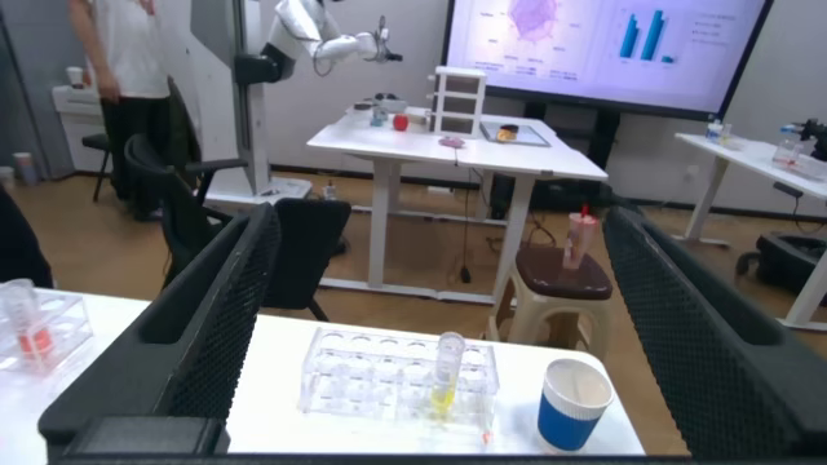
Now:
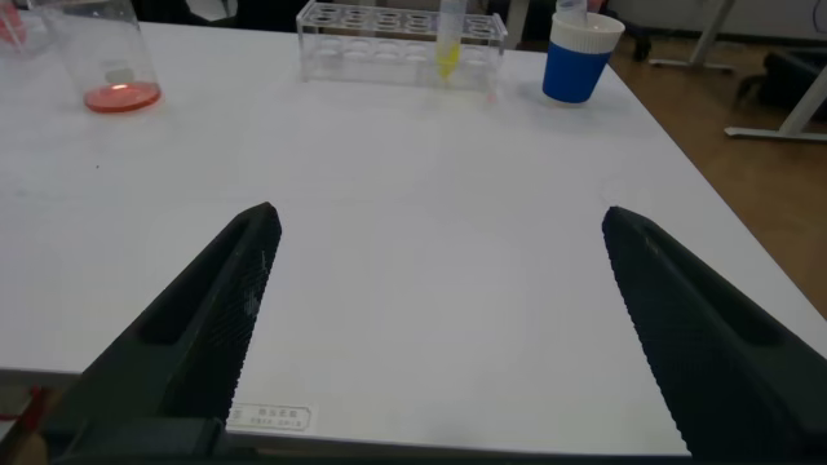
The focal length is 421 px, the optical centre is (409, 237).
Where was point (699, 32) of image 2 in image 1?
[691, 206]
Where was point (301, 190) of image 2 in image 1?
out of view
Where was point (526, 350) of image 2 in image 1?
out of view
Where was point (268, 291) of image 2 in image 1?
out of view
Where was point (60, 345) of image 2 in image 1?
out of view
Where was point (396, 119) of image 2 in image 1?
out of view
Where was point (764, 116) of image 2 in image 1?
[766, 297]
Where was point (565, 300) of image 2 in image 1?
out of view
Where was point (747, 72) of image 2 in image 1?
[742, 250]
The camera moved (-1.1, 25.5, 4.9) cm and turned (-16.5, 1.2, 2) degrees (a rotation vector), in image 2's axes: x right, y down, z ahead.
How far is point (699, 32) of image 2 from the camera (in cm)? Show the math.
In image 1: (691, 206)
Lens distortion: small
Without the rotation = (691, 206) rotated by (16.5, -1.2, -2) degrees = (694, 69)
Disparity in y = 69 − 32 = 37 px
Pixels from centre = 69 − 237 = -168 px
Depth = (focal length × move down − pixels from centre × move ahead) ÷ disparity = (421 × 25.5 − (-168) × 4.9) ÷ 37 = (10735.5 − (-823.2)) ÷ 37 = 11558.7 ÷ 37 = 312.4 cm
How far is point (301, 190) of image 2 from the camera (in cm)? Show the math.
In image 1: out of view, so can't triangulate
Depth by eye ≈ 35.6 cm
